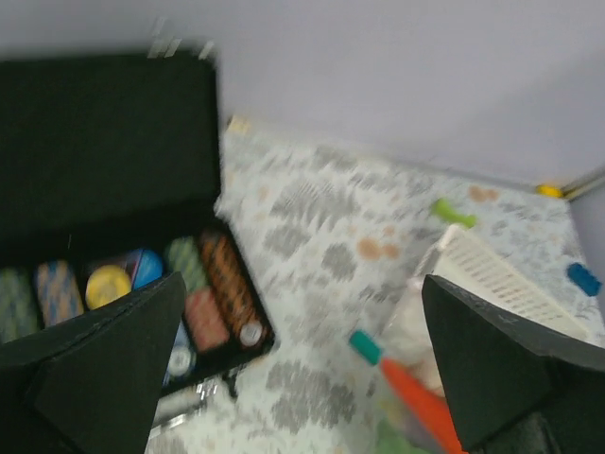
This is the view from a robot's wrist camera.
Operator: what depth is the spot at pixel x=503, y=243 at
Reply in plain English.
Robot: The camera's distance to the spot at pixel x=503, y=243 comes out to 0.770 m.
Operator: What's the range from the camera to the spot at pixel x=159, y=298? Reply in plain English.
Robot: From where the picture was taken, the spot at pixel x=159, y=298 is about 0.123 m away.
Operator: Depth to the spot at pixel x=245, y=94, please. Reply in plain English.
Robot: The estimated depth of the spot at pixel x=245, y=94 from the camera is 0.630 m.
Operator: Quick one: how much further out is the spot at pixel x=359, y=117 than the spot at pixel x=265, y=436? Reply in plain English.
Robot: Measured from the camera, the spot at pixel x=359, y=117 sits behind the spot at pixel x=265, y=436 by 0.181 m.
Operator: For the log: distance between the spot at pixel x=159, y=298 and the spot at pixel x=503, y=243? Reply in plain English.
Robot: Going straight from the spot at pixel x=159, y=298 to the spot at pixel x=503, y=243 covers 0.776 m.
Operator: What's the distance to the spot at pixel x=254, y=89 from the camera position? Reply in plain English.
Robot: Relative to the camera, the spot at pixel x=254, y=89 sits at a depth of 0.622 m.
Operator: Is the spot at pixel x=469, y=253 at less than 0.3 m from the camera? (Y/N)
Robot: N
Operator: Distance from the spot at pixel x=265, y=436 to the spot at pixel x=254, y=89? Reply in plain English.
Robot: The direct distance between the spot at pixel x=254, y=89 and the spot at pixel x=265, y=436 works out to 0.486 m.
